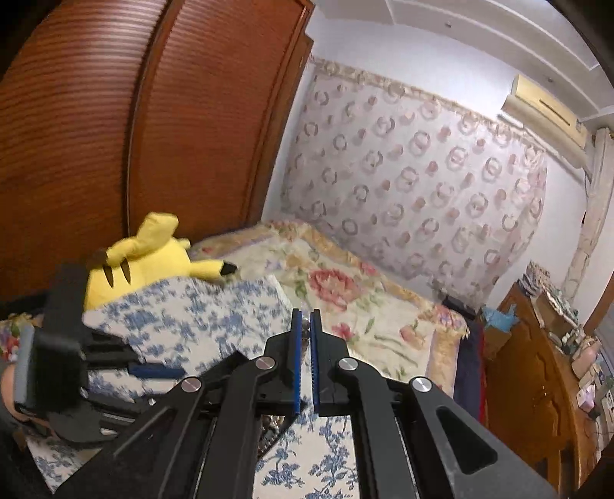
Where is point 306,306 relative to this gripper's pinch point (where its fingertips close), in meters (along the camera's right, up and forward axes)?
(0.002, -0.157, 0.817)

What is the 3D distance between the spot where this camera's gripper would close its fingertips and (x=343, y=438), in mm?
285

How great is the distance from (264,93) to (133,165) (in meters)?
0.728

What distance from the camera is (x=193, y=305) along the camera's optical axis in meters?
0.425

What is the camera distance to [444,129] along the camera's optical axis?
1.425 m

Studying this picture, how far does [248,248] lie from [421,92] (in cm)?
180.7

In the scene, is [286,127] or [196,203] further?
[286,127]

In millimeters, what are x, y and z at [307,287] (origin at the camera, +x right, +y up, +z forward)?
(9, -127, 1054)

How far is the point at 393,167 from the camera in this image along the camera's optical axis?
1741mm

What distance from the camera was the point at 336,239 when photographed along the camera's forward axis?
86.28 inches

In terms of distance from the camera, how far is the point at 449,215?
1635 mm

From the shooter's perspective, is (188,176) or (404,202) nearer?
(188,176)

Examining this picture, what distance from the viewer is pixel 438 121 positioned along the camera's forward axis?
142.6 centimetres

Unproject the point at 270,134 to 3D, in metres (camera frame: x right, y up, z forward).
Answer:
(-0.195, 0.694, 1.182)

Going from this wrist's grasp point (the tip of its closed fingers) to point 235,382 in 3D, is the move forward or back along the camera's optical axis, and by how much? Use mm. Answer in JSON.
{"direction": "back", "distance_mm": 60}

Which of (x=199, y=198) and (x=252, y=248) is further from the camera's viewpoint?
(x=252, y=248)

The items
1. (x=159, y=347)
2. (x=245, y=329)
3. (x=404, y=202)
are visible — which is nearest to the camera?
(x=159, y=347)

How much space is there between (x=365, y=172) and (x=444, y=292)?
1.266 m

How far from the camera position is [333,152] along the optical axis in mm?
1931

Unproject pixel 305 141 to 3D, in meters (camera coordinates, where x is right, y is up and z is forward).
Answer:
(0.000, 1.096, 2.004)

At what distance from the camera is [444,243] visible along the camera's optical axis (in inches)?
67.68

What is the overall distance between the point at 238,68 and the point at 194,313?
38.88 inches

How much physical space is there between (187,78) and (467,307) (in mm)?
2394

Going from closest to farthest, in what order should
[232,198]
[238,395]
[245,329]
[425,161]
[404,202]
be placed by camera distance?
[238,395] → [245,329] → [232,198] → [425,161] → [404,202]

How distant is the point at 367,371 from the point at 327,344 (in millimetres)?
23

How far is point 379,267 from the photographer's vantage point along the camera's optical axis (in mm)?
2084

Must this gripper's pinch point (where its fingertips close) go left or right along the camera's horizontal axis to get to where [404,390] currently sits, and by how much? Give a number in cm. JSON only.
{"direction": "right", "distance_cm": 3.3}
